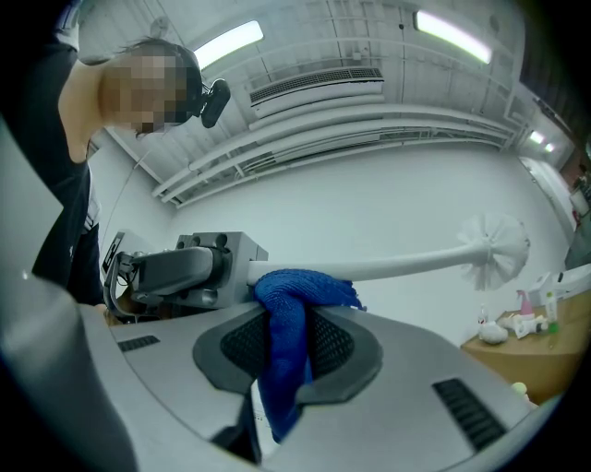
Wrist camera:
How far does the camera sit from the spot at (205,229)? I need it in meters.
about 1.510 meters
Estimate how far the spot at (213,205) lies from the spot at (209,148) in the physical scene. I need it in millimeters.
about 764 millimeters
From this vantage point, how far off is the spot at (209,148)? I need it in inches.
about 59.4 inches
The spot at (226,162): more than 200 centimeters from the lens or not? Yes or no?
no
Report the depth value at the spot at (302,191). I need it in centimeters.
about 133.8 centimeters
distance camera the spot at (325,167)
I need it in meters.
about 1.414 meters
